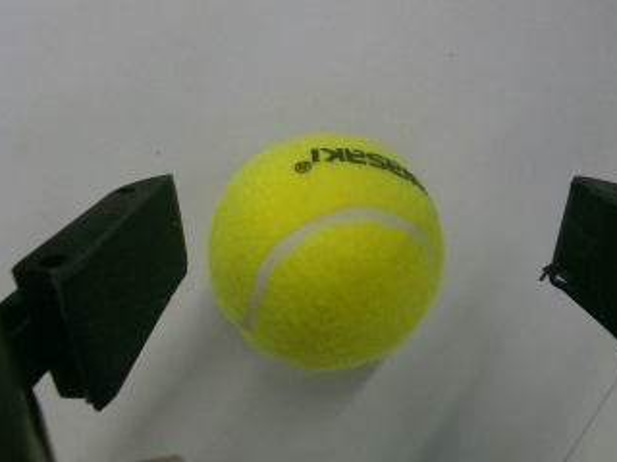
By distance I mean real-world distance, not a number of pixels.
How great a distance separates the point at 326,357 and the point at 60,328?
0.057 m

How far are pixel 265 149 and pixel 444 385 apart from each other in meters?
0.111

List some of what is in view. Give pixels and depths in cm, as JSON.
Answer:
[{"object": "bright yellow tennis ball", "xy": [326, 253], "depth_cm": 9.1}]

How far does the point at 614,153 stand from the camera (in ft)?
0.579

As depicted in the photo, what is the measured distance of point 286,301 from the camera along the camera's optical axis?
94 mm

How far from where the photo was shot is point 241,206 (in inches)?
3.93

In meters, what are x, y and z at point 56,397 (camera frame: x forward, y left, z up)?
(0.139, 0.079, -0.053)

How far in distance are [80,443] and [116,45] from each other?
0.466 ft

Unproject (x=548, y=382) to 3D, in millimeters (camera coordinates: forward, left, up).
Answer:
(153, -93, -58)

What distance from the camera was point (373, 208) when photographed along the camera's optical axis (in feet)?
0.313

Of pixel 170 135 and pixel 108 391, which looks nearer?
pixel 108 391

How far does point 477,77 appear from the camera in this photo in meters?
0.178

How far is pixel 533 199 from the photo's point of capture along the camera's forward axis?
0.552 feet

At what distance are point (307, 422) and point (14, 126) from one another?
5.79 inches

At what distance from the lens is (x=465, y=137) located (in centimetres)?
17.1

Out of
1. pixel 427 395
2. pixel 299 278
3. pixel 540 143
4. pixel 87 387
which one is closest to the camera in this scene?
pixel 87 387

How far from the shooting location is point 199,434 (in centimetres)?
14.0

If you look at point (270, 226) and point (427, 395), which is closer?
point (270, 226)
